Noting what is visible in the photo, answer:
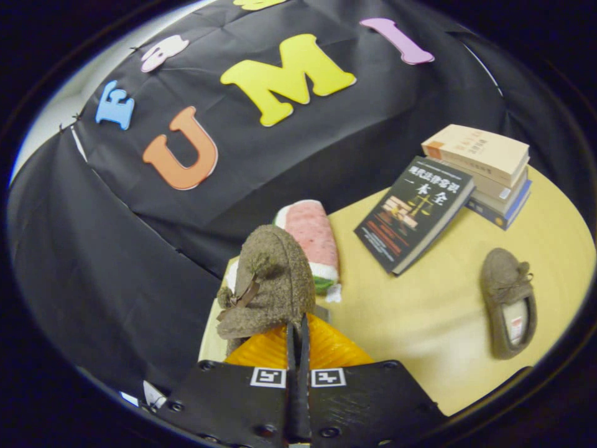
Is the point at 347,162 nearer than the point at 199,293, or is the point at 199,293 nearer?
the point at 347,162

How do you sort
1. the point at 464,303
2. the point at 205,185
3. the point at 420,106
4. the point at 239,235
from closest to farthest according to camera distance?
the point at 464,303, the point at 420,106, the point at 205,185, the point at 239,235

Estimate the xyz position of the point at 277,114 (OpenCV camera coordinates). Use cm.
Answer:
(-6.9, -39.8, 54.1)

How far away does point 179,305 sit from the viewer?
747mm

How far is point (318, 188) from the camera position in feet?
2.28

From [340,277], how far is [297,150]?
1.506ft

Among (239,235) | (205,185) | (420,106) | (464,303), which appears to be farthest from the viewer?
(239,235)

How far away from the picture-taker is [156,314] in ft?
2.11

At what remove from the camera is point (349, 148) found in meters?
0.60

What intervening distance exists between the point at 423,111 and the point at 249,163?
657 mm

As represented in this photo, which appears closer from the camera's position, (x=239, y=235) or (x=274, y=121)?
(x=274, y=121)

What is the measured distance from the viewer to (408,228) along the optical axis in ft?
1.21

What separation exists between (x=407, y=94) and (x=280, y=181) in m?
0.58

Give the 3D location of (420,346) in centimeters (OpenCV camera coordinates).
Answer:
(20.5, 24.0, 22.8)

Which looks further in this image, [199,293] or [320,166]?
[199,293]

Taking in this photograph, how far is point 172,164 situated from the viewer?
24.84 inches

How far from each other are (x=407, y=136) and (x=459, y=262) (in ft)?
1.69

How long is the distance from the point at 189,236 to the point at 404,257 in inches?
33.51

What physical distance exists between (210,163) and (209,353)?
713 mm

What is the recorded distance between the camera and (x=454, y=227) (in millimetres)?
356

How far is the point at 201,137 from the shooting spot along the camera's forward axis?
0.58 metres

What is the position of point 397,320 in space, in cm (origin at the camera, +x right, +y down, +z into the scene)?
(18.3, 20.6, 29.6)

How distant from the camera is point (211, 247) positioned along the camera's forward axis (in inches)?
33.87
